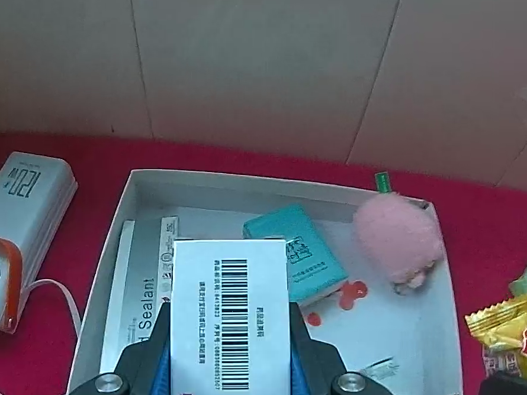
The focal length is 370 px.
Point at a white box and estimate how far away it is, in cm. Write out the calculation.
Pixel: (231, 291)
Endpoints: (171, 324), (288, 324)
Span in pixels = 288 - 171 = 117 px
Physical span ≈ 3.1 cm
Depth = focal length · physical span / span in pixels = 370 · 3.1 / 117 = 9.8 cm
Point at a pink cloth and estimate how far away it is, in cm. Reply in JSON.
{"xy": [494, 229], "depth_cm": 31.0}
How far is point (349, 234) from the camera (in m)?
0.300
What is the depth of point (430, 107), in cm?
28.2
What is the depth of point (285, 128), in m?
0.328
